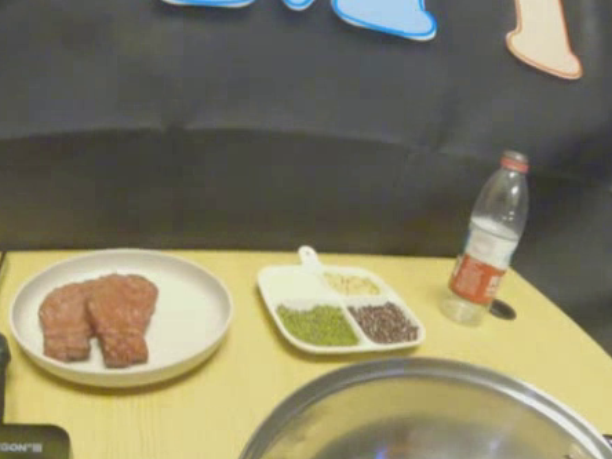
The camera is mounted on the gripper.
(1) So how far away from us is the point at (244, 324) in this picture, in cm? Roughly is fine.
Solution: 42
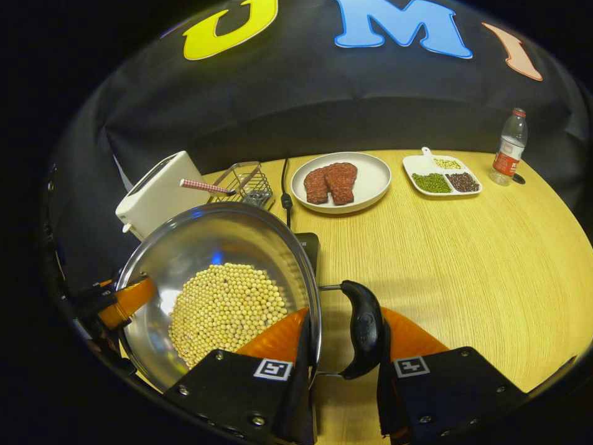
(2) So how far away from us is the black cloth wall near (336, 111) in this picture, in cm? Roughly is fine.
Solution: 41
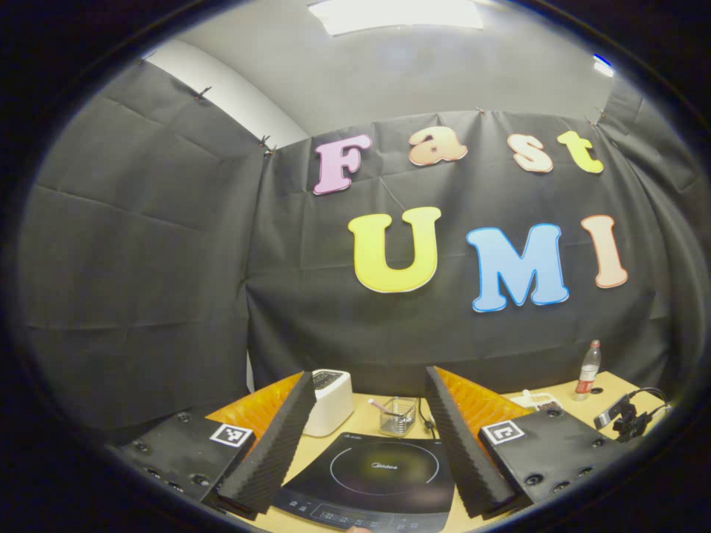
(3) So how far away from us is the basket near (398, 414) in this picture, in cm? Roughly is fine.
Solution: 49
